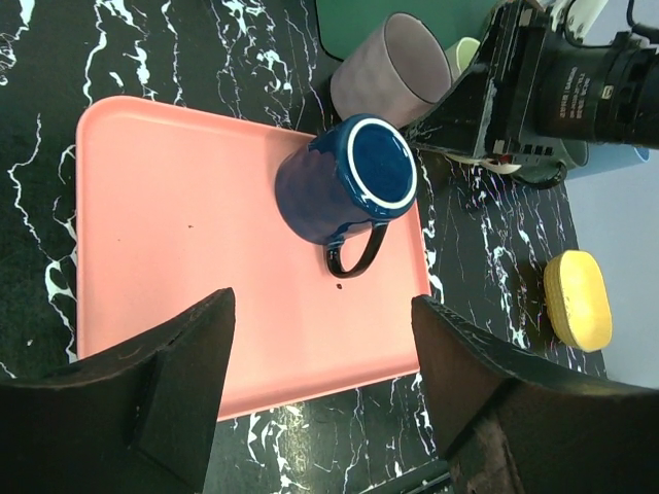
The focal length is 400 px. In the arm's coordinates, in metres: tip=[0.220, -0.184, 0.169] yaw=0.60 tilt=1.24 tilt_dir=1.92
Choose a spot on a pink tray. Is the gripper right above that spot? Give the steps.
Pink tray: pixel (179, 220)
Where the gripper would land: (189, 331)
Error right in the picture: about -0.016 m
Error up in the picture: about 0.076 m
Picture right, in the arm's axes = (cos(yaw), sin(yaw)) = (cos(0.60), sin(0.60)) = (0.825, 0.565)
Picture up, in the arm's axes = (-sin(yaw), cos(yaw)) = (-0.565, 0.825)
Move = error right * picture right + error up * picture up = -0.016 * (0.825, 0.565) + 0.076 * (-0.565, 0.825) = (-0.056, 0.054) m
Target = tip + move = (0.220, -0.184) + (-0.056, 0.054) = (0.164, -0.130) m
Distance to move = sqrt((-0.056)^2 + 0.054^2) = 0.078 m
Lined up (within 0.02 m)? 0.078 >= 0.02, so no
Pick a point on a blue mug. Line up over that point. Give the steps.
Blue mug: pixel (348, 182)
Where the gripper would land: (189, 331)
Error right in the picture: about 0.070 m
Error up in the picture: about 0.099 m
Picture right, in the arm's axes = (cos(yaw), sin(yaw)) = (cos(0.60), sin(0.60)) = (0.825, 0.565)
Picture up, in the arm's axes = (-sin(yaw), cos(yaw)) = (-0.565, 0.825)
Move = error right * picture right + error up * picture up = 0.070 * (0.825, 0.565) + 0.099 * (-0.565, 0.825) = (0.002, 0.121) m
Target = tip + move = (0.220, -0.184) + (0.002, 0.121) = (0.222, -0.063) m
Distance to move = sqrt(0.002^2 + 0.121^2) = 0.121 m
Lined up to begin with (within 0.02 m)? 0.121 >= 0.02, so no
